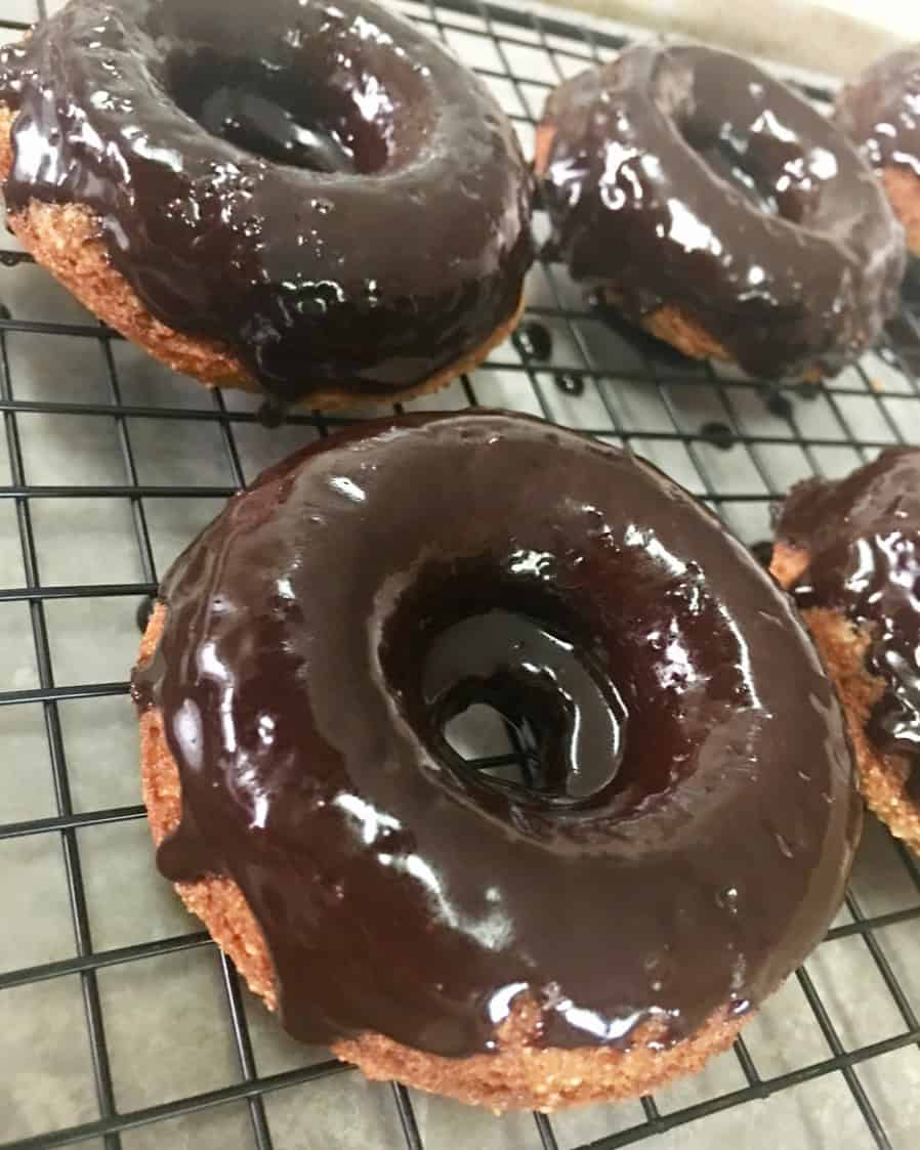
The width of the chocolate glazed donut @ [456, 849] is 77 mm.
